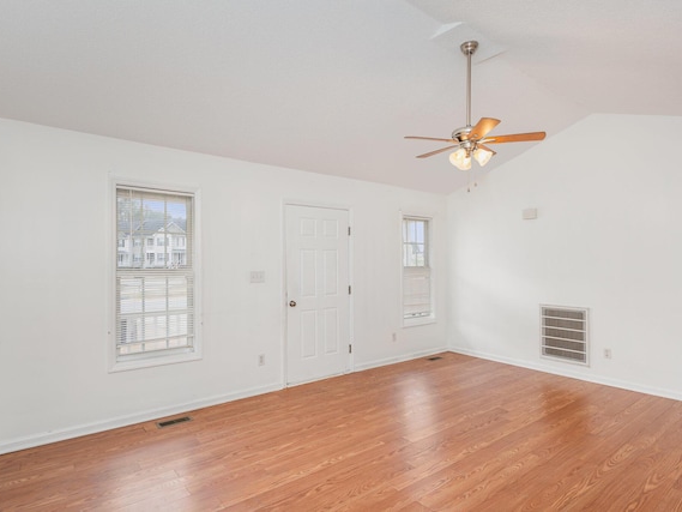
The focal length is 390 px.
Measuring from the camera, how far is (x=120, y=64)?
8.31 ft

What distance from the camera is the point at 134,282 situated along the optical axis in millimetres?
3460

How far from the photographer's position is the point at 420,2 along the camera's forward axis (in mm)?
2445

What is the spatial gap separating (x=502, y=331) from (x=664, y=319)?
179 centimetres

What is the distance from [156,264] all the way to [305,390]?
2.05 meters

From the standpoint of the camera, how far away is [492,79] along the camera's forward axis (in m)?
3.43

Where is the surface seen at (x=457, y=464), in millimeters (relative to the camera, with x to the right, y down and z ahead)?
(799, 1437, 2683)

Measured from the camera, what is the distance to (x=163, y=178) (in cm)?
358

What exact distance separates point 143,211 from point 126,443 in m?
1.94

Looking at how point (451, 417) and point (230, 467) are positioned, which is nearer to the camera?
point (230, 467)

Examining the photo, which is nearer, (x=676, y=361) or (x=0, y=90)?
(x=0, y=90)

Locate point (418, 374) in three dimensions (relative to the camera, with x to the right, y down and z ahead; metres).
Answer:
(0.96, 1.46, 4.80)

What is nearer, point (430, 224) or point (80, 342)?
point (80, 342)

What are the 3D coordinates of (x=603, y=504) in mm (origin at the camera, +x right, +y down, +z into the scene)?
(1502, 1421, 2240)

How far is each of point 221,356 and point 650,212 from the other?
4.69 m

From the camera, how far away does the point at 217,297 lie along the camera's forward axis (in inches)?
152

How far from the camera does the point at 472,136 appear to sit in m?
2.59

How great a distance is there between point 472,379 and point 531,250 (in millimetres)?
1852

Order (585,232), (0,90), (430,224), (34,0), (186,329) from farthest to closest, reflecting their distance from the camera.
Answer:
1. (430,224)
2. (585,232)
3. (186,329)
4. (0,90)
5. (34,0)

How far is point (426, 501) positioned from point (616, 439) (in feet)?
5.92

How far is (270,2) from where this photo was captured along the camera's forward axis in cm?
226

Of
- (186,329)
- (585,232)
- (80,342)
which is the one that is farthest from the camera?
(585,232)

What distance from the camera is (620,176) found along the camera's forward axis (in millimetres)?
4312
